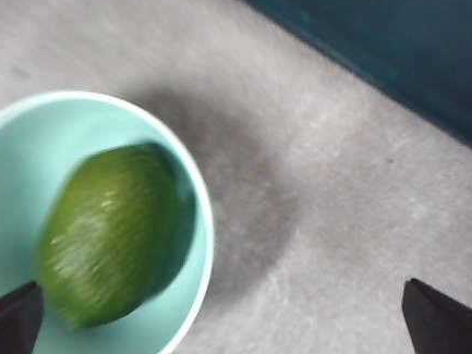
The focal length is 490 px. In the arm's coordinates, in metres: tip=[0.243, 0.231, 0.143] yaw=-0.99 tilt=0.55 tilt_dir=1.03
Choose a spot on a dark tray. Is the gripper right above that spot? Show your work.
Dark tray: pixel (439, 10)
Spot straight below the gripper: (283, 268)
Offset right in the picture ≈ 0.071 m
Offset up in the picture ≈ 0.117 m
Picture right, in the arm's axes = (cos(yaw), sin(yaw)) = (cos(-0.99), sin(-0.99)) = (0.549, -0.836)
Picture up, in the arm's axes = (-sin(yaw), cos(yaw)) = (0.836, 0.549)
Move = offset right × picture right + offset up × picture up = 0.071 × (0.549, -0.836) + 0.117 × (0.836, 0.549) = (0.137, 0.005) m
New position = tip + move = (0.243, 0.231) + (0.137, 0.005) = (0.380, 0.236) m
Length of the move = √(0.137² + 0.005²) = 0.137 m
Lined up (within 0.02 m)? 0.137 ≥ 0.02, so no
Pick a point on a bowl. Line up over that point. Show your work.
Bowl: pixel (1, 182)
Spot straight below the gripper: (283, 268)
Offset right in the picture ≈ -0.123 m
Offset up in the picture ≈ 0.037 m
Picture right, in the arm's axes = (cos(yaw), sin(yaw)) = (cos(-0.99), sin(-0.99)) = (0.549, -0.836)
Picture up, in the arm's axes = (-sin(yaw), cos(yaw)) = (0.836, 0.549)
Move = offset right × picture right + offset up × picture up = -0.123 × (0.549, -0.836) + 0.037 × (0.836, 0.549) = (-0.037, 0.123) m
New position = tip + move = (0.243, 0.231) + (-0.037, 0.123) = (0.206, 0.354) m
Length of the move = √((-0.037)² + 0.123²) = 0.128 m
Lined up before moving (within 0.02 m)? 0.128 ≥ 0.02, so no
